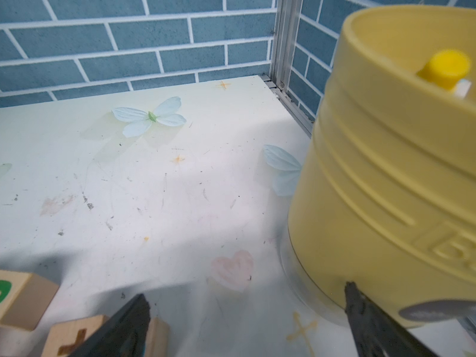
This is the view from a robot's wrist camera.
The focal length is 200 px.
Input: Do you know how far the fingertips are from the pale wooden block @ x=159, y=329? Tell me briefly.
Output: Around 7 centimeters to the pale wooden block @ x=159, y=329.
